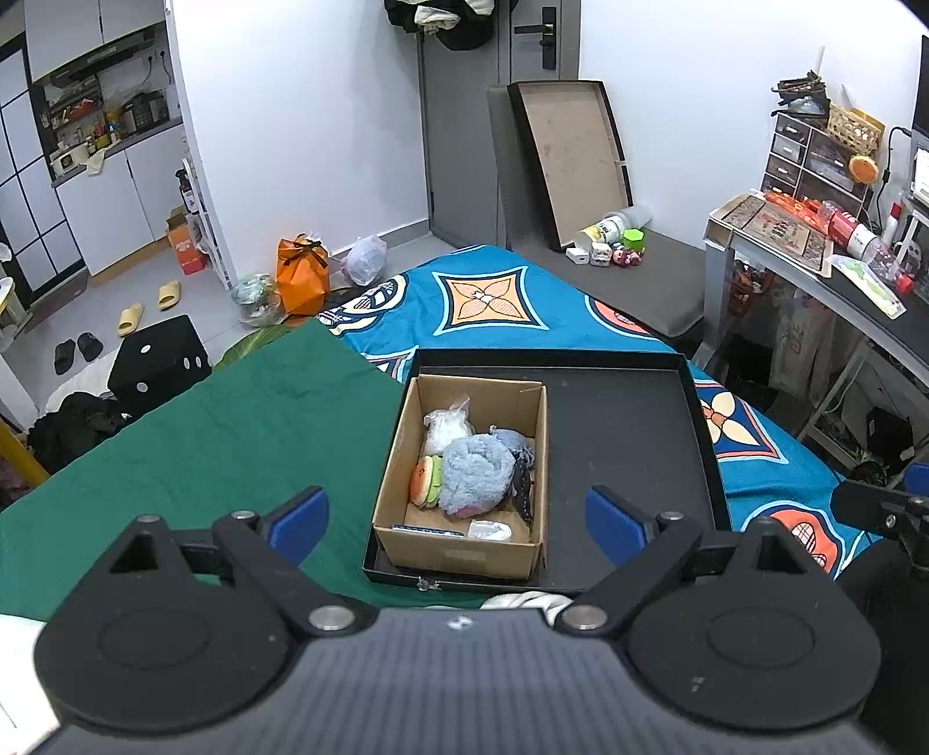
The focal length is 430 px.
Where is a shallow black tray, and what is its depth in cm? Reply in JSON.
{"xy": [627, 453], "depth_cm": 52.5}
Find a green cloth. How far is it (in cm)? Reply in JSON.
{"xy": [203, 430], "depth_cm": 58.7}
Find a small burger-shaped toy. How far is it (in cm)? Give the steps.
Pixel: (426, 482)
Opposite edges: (422, 508), (429, 455)
Size in the image = √((429 − 422)² + (508 − 455)²) = 53 px
Real size ≈ 5.9 cm
Depth = focal length × real size ÷ size in the image = 430 × 5.9 ÷ 53 = 47.9 cm
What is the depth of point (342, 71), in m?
1.23
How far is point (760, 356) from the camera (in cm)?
88.9
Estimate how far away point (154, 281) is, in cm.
184.0
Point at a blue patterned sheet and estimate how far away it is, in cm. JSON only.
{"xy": [493, 302], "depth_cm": 76.4}
